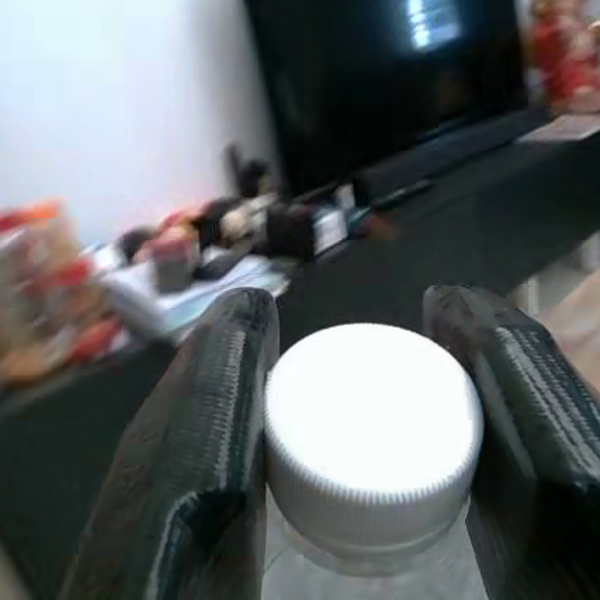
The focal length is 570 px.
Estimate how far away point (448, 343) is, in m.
0.086
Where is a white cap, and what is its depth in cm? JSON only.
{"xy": [374, 411], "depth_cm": 7.1}
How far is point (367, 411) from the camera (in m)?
0.071
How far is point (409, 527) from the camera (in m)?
0.065
